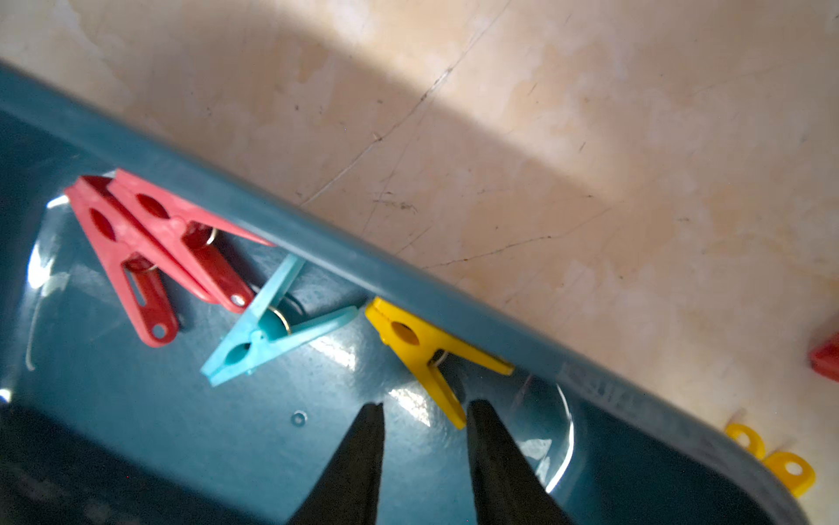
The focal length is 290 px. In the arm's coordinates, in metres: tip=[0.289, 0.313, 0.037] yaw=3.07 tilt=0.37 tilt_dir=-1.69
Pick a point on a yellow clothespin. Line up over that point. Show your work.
Yellow clothespin: at (427, 350)
Where the gripper would land: (421, 387)
Gap right in the picture ≈ 0.002 m
Gap up in the picture ≈ 0.018 m
Picture right, in the arm's axes = (cos(yaw), sin(yaw)) = (cos(3.07), sin(3.07)) = (-0.997, 0.072)
Picture up, in the arm's axes = (-sin(yaw), cos(yaw)) = (-0.072, -0.997)
Move = gap right × picture right + gap up × picture up = 0.002 × (-0.997, 0.072) + 0.018 × (-0.072, -0.997) = (-0.003, -0.018) m
Target = tip + move = (0.289, 0.313) + (-0.003, -0.018) = (0.286, 0.295) m
Distance to move = √((-0.003)² + (-0.018)²) = 0.018 m
Lined up to begin with (within 0.02 m)? 0.018 < 0.02, so yes
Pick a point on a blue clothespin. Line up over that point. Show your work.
Blue clothespin: at (268, 327)
Where the gripper would land: (421, 387)
Gap right in the picture ≈ -0.056 m
Gap up in the picture ≈ 0.026 m
Picture right, in the arm's axes = (cos(yaw), sin(yaw)) = (cos(3.07), sin(3.07)) = (-0.997, 0.072)
Picture up, in the arm's axes = (-sin(yaw), cos(yaw)) = (-0.072, -0.997)
Move = gap right × picture right + gap up × picture up = -0.056 × (-0.997, 0.072) + 0.026 × (-0.072, -0.997) = (0.054, -0.030) m
Target = tip + move = (0.289, 0.313) + (0.054, -0.030) = (0.343, 0.283) m
Distance to move = √(0.054² + (-0.030)²) = 0.062 m
Lined up to begin with (within 0.02 m)? 0.062 ≥ 0.02, so no
